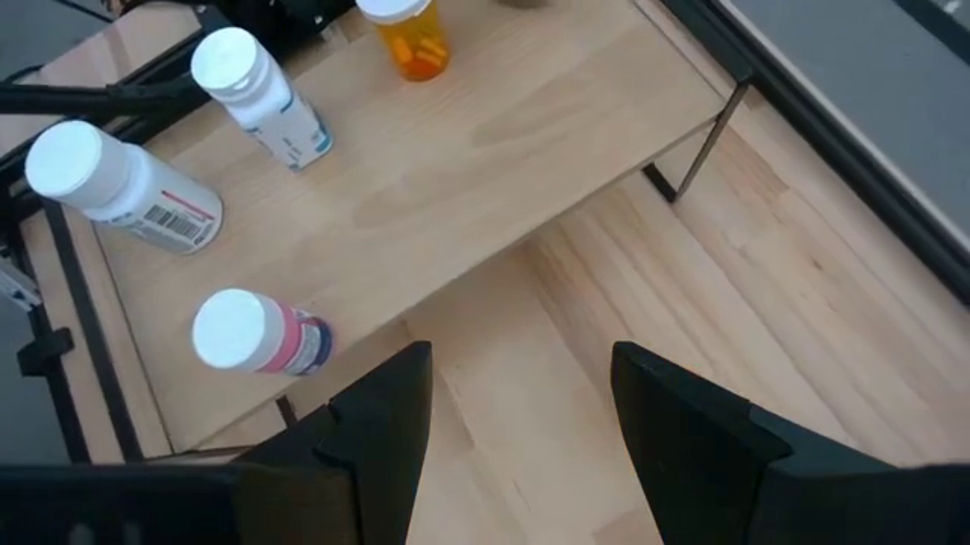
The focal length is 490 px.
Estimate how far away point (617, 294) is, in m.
0.428
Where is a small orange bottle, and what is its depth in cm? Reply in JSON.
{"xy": [402, 31], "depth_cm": 29.7}
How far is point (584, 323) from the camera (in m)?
0.426
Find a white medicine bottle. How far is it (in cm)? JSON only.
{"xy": [96, 173], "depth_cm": 25.4}
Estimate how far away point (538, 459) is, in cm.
40.4
